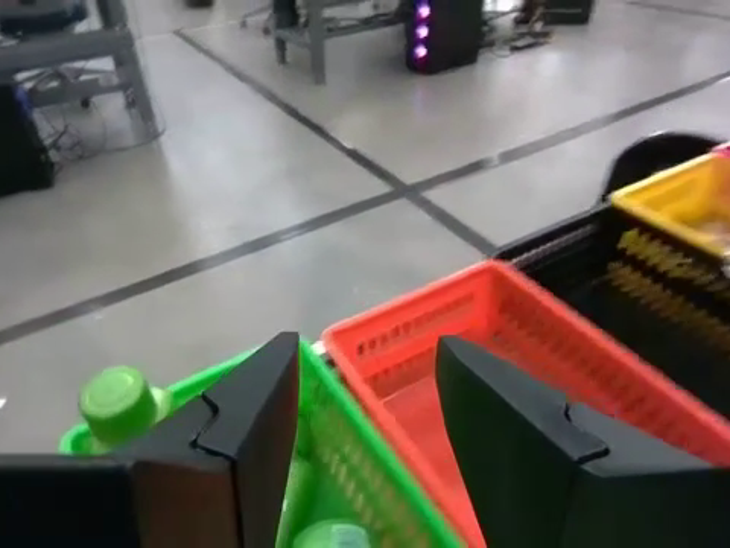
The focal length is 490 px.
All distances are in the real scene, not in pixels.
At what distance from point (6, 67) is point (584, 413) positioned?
259.9cm

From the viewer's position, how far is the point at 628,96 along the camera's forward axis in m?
2.987

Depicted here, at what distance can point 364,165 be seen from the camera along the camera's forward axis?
7.779 feet

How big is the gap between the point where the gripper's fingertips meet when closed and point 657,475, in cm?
6.7

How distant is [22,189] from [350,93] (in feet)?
6.345

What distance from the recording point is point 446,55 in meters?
3.392

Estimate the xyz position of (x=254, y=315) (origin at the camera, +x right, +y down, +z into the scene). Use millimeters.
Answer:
(-355, 134, 1555)

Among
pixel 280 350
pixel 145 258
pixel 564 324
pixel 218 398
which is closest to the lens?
pixel 218 398

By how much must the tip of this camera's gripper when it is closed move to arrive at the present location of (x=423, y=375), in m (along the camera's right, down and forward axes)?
(0.031, 0.036, 0.168)

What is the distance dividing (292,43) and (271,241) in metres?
2.112

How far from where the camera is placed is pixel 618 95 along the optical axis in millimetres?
3012

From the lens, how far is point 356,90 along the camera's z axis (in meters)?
3.176

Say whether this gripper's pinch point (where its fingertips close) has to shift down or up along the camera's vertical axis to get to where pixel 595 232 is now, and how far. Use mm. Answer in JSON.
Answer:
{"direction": "up", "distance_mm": 47}

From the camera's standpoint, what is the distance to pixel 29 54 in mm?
2004

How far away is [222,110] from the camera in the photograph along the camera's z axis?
9.682 feet

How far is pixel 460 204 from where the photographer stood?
207.4cm

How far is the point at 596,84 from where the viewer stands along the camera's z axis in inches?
124.41

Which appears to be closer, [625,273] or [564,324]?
[564,324]

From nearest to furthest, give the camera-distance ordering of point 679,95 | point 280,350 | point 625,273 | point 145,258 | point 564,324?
1. point 280,350
2. point 564,324
3. point 625,273
4. point 145,258
5. point 679,95

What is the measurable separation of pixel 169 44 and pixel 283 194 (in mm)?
2818

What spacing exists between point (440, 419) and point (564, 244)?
139 mm

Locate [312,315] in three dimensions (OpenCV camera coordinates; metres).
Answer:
(-0.169, 0.133, 1.555)

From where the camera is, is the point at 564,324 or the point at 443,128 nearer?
the point at 564,324

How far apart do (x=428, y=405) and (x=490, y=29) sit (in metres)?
4.239

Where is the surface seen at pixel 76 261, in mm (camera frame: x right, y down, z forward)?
(-1090, -49, 1774)

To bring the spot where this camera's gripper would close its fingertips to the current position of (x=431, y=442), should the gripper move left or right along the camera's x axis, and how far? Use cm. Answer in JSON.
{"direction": "right", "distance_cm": 3.2}

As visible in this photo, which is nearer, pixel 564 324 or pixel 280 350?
pixel 280 350
